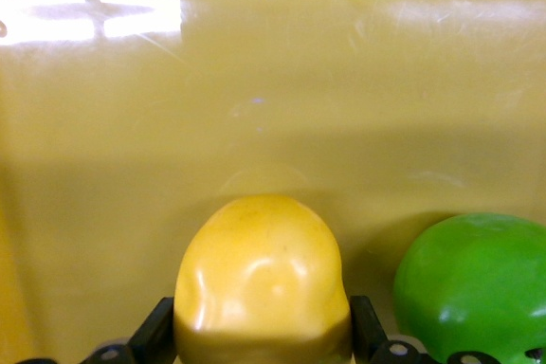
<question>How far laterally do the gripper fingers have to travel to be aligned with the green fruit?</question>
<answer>right: 8.1 cm</answer>
